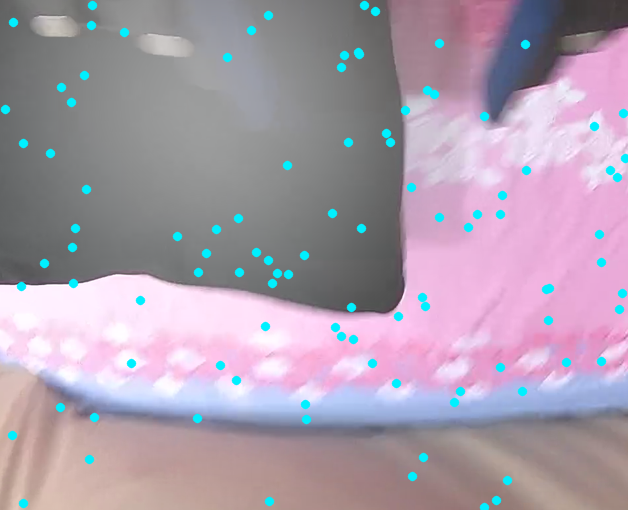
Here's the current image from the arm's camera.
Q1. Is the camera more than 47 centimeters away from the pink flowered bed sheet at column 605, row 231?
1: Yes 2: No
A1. 2

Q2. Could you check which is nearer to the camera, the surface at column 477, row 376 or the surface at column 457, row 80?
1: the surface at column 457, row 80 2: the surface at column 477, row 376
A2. 1

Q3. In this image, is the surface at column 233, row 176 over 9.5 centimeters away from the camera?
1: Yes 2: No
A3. 1

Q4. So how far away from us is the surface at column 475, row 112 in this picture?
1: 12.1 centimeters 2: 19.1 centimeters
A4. 2

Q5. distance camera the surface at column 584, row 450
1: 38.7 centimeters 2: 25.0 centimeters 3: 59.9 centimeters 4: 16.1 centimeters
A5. 1

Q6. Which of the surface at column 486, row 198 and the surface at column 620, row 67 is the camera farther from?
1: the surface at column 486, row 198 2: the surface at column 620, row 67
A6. 1

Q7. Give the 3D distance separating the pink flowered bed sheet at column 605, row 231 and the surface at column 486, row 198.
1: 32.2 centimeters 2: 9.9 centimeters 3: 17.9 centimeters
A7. 2

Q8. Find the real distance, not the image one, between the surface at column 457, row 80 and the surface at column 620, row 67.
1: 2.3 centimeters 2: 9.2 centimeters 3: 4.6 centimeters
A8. 2

